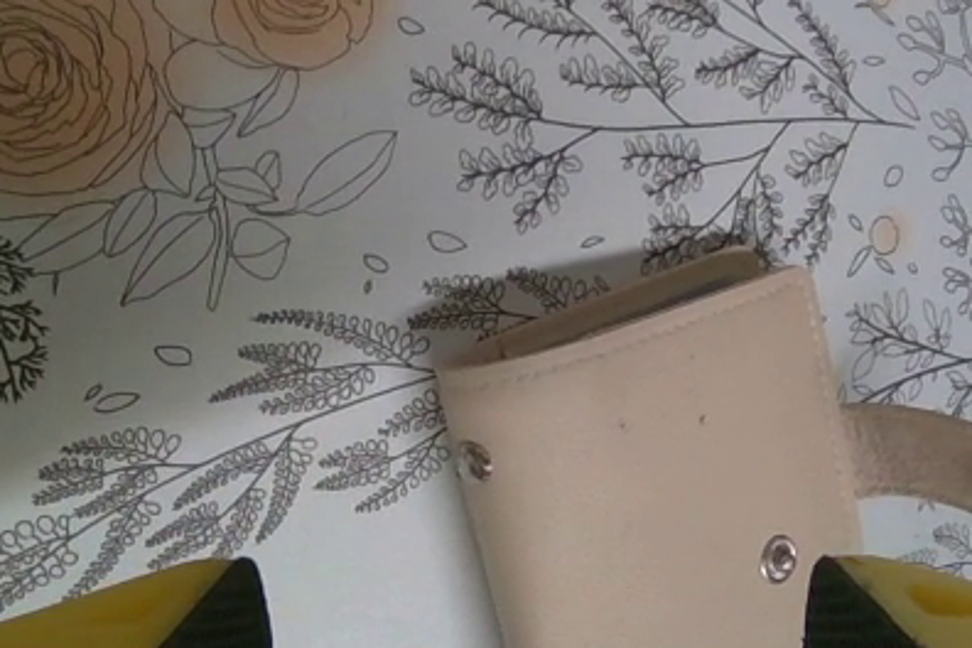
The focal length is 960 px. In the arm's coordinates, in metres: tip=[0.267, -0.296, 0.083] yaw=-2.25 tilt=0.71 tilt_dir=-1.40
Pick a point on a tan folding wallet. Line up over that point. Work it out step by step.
Tan folding wallet: at (671, 521)
Spot straight below the gripper: (325, 490)
Error right in the image: about 0.056 m
Error up in the image: about -0.007 m
Image right, in the arm's axes = (cos(yaw), sin(yaw)) = (cos(-2.25), sin(-2.25)) = (-0.628, -0.778)
Image up, in the arm's axes = (-sin(yaw), cos(yaw)) = (0.778, -0.628)
Move = error right * image right + error up * image up = 0.056 * (-0.628, -0.778) + (-0.007) * (0.778, -0.628) = (-0.041, -0.039) m
Target = tip + move = (0.267, -0.296) + (-0.041, -0.039) = (0.226, -0.335) m
Distance to move = sqrt((-0.041)^2 + (-0.039)^2) = 0.057 m
Already lined up (within 0.02 m)? 0.057 >= 0.02, so no
